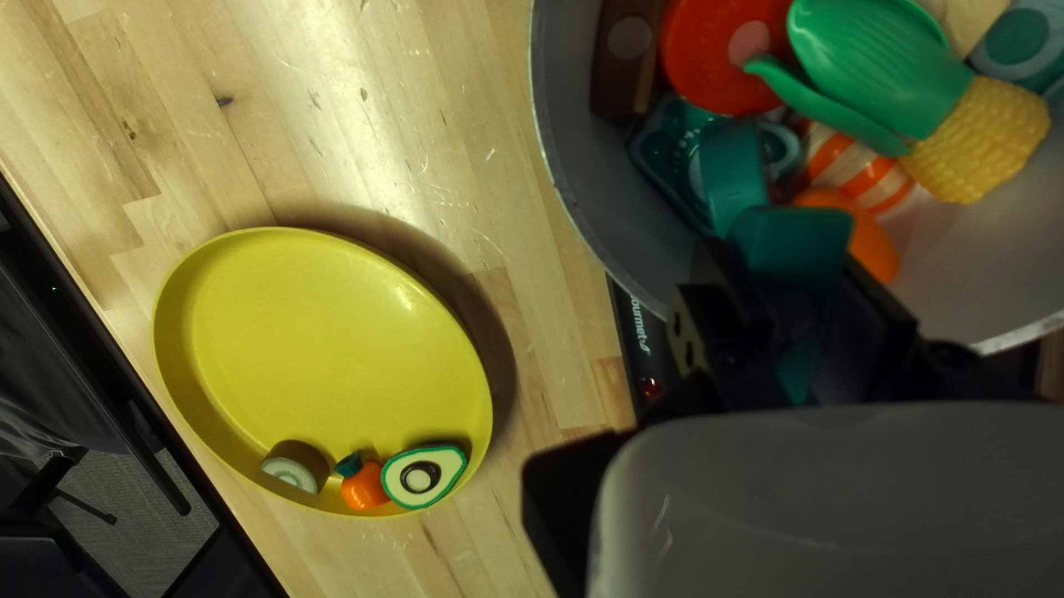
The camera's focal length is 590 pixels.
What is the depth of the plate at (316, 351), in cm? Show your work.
True span: about 25.0 cm
Edge pixels: (172, 270), (474, 472)
Span in pixels = sqrt((474 - 172)^2 + (472 - 270)^2) = 363 px
Depth = focal length * true span / span in pixels = 590 * 25.0 / 363 = 40.6 cm
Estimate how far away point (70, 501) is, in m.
2.175
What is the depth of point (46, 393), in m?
0.815
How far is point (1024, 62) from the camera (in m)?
0.186
